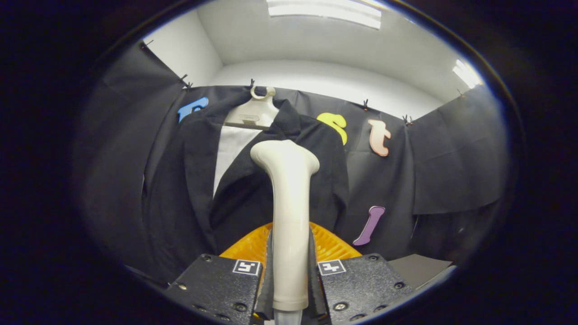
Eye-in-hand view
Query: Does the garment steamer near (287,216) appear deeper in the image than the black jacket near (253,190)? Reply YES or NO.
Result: NO.
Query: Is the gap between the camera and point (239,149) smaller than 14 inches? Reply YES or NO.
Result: YES.
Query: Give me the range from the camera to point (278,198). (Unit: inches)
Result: Depth: 4.9 inches.
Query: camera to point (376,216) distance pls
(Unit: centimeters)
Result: Maybe 67.9 centimeters.
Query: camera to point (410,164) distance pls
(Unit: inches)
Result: Roughly 28.7 inches.
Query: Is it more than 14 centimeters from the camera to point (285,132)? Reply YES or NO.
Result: YES.
